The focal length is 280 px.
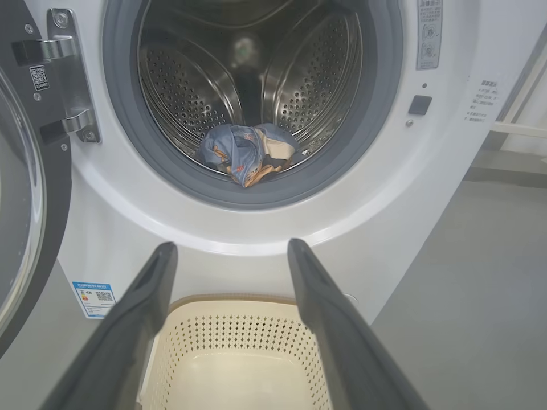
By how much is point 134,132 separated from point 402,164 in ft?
1.102

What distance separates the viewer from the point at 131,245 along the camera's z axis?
0.383 meters

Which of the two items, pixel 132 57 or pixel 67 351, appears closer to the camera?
pixel 132 57

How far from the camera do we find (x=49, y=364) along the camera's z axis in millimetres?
425

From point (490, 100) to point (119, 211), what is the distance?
0.463m

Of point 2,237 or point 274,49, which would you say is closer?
point 2,237

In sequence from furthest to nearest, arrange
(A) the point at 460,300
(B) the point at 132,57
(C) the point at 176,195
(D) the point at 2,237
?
(A) the point at 460,300 > (C) the point at 176,195 > (B) the point at 132,57 > (D) the point at 2,237

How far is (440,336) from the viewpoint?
608mm

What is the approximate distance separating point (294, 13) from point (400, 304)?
63.9 centimetres

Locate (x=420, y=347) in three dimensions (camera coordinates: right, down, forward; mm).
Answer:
(288, 281, 578)

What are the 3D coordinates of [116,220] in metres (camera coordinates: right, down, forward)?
(-0.212, 0.021, 0.355)

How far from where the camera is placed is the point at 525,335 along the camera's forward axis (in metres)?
0.639

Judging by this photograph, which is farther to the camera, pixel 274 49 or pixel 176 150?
pixel 274 49

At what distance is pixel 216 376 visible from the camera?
473 mm

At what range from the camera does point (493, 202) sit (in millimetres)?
1139

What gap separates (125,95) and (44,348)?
1.566 feet

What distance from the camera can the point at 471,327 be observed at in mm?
639

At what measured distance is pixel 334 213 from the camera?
41.2 cm

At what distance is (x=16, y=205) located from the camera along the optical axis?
0.618 feet

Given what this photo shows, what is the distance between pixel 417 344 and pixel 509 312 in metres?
0.283

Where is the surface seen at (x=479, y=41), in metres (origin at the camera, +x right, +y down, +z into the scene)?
(0.206, -0.163, 0.287)

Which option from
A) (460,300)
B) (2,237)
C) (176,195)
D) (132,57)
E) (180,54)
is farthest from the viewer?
(460,300)

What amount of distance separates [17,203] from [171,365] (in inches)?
14.16
